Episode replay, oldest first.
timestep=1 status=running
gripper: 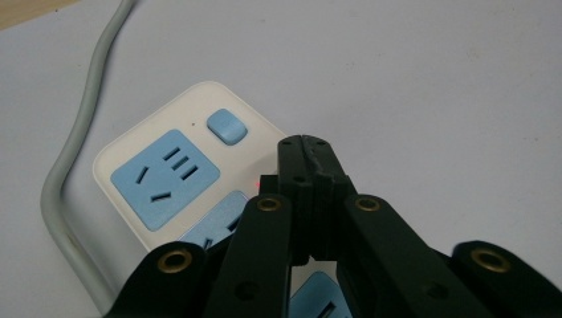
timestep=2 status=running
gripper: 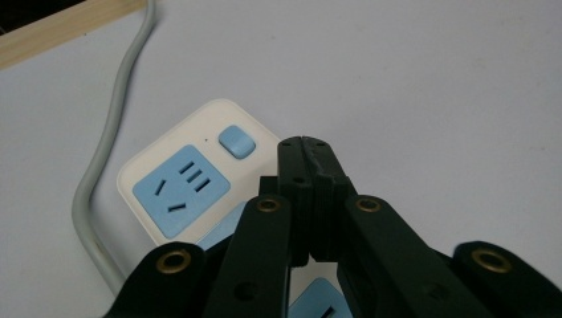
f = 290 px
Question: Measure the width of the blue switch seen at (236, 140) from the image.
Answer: 12 mm

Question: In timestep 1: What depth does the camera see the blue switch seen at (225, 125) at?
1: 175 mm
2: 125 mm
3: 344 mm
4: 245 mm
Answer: 2

